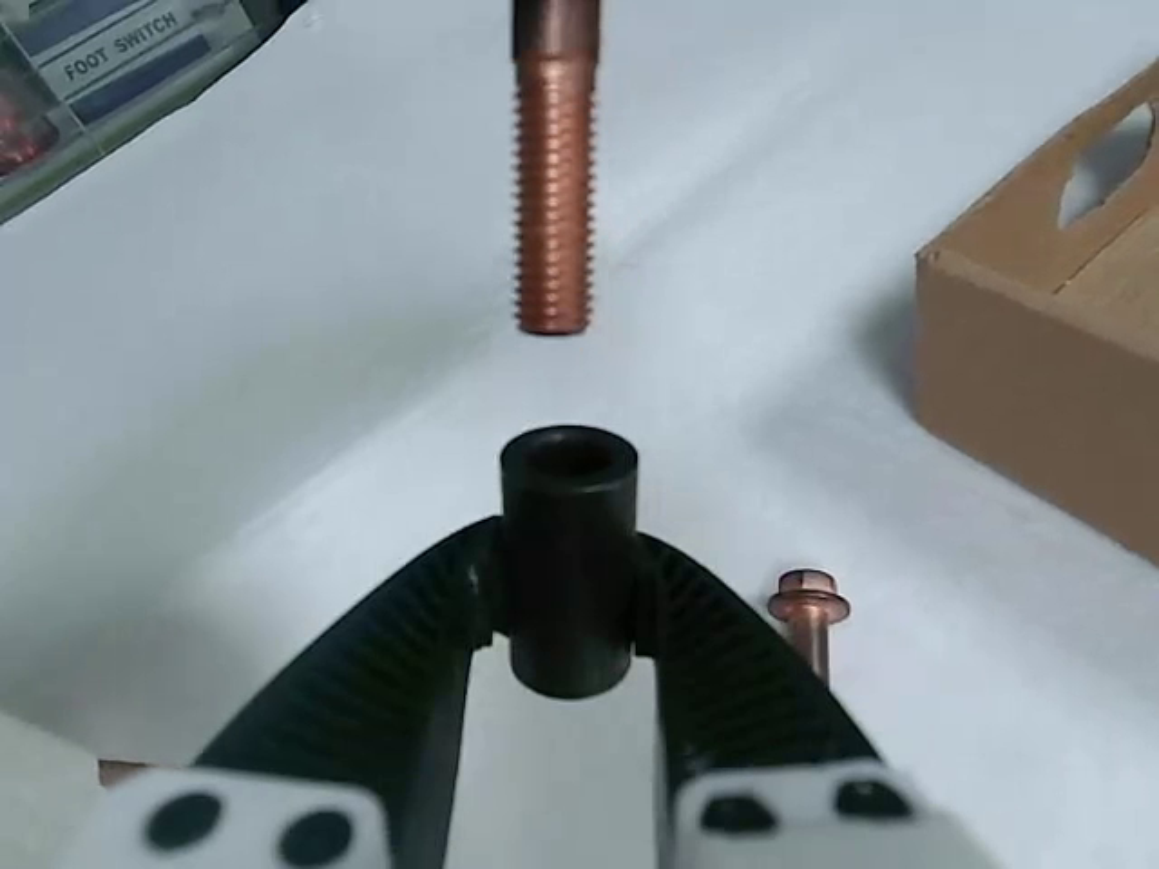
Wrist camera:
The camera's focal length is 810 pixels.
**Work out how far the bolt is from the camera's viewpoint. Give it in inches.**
3.6

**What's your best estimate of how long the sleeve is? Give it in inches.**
1.7

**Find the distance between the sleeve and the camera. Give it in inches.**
4.8

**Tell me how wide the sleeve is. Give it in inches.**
0.9

